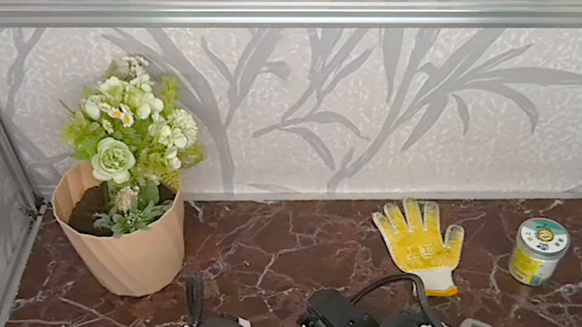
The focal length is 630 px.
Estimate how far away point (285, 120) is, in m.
1.14
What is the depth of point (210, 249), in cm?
115.7
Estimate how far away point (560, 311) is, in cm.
106.8
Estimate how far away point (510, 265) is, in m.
1.11
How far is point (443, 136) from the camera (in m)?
1.17
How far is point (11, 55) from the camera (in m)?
1.03
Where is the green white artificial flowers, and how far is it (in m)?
(129, 124), 0.917 m
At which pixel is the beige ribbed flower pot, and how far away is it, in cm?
(143, 264), 98.3 cm
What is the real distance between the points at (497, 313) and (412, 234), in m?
0.21
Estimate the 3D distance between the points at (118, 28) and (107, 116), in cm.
19.4
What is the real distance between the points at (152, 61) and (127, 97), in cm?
13.1
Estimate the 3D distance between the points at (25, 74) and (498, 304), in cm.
88.3
